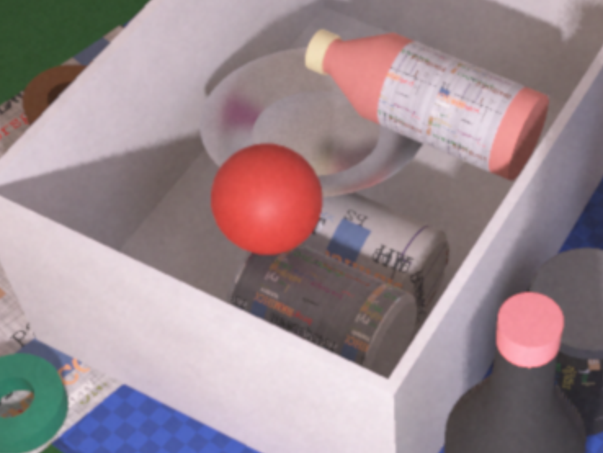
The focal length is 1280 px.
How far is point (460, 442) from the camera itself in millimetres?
655

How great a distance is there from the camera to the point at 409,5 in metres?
1.075

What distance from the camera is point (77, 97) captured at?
86.8cm

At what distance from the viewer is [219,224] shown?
0.827 metres

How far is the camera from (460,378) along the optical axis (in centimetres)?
84.0

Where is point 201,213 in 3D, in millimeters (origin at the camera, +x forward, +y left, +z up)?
(1010, 77, 10)

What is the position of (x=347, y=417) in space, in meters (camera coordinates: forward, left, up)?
(0.765, -0.027, -0.115)

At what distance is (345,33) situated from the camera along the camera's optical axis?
1.117 meters

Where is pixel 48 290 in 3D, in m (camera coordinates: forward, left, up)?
(0.870, 0.166, -0.043)

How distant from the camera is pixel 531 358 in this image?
0.578 metres

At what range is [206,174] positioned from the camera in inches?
40.68

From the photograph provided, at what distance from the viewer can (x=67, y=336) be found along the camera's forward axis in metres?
0.915
